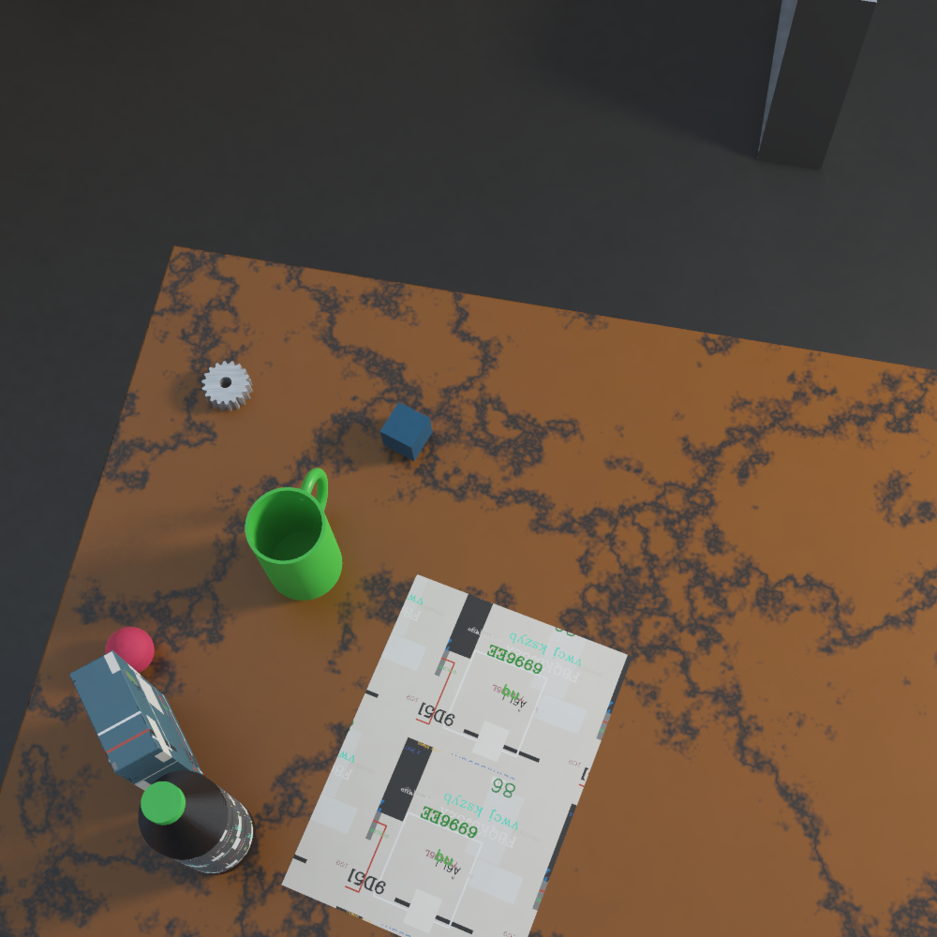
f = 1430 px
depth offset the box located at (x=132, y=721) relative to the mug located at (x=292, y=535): -0.8 ft
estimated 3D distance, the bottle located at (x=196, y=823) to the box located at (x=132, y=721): 0.3 ft
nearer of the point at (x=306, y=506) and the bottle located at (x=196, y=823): the bottle located at (x=196, y=823)
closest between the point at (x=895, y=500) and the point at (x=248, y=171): the point at (x=895, y=500)
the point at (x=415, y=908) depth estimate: 4.0 ft
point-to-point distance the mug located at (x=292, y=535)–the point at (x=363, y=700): 0.6 ft
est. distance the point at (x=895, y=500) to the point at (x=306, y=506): 1.8 ft
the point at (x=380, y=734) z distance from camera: 4.1 ft
